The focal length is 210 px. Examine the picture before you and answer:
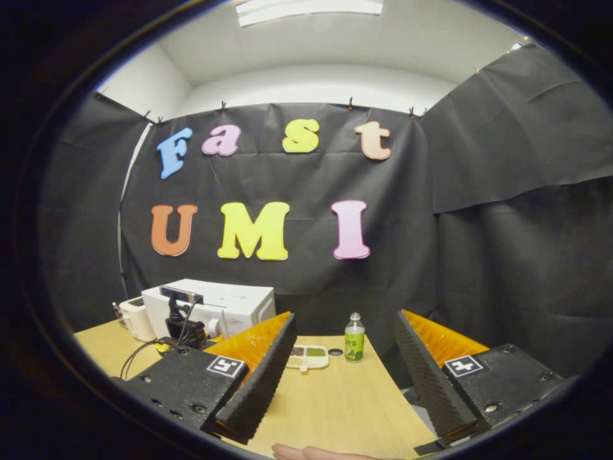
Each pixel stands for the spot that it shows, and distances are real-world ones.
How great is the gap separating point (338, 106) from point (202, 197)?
968mm

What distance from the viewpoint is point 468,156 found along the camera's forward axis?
623 mm

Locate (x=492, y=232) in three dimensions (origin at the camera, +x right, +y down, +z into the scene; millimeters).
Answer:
(672, 5, 517)

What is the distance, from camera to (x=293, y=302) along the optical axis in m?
0.88

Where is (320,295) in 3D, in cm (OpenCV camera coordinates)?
(5.9, 33.5, 88.1)

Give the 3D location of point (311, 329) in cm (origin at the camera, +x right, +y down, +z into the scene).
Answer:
(1.0, 52.8, 86.0)

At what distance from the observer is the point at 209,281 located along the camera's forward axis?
908 mm

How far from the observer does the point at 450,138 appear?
724 millimetres

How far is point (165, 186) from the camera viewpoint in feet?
3.12

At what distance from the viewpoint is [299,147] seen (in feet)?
3.23

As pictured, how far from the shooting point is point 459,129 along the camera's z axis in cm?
64.5

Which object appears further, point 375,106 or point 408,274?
point 375,106

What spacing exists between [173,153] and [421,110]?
5.468 ft

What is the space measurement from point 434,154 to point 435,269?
2.278 feet

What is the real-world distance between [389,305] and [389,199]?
0.59 metres

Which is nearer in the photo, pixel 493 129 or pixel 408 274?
pixel 493 129

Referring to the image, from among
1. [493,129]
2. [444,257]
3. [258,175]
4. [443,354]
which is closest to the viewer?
[443,354]

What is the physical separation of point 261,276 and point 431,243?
84.0 cm

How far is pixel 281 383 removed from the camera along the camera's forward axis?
1.370 ft

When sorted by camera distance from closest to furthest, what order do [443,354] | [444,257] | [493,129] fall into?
[443,354] → [493,129] → [444,257]

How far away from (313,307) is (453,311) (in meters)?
0.66

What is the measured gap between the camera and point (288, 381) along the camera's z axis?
1.418 ft

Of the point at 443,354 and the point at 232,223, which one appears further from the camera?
the point at 232,223
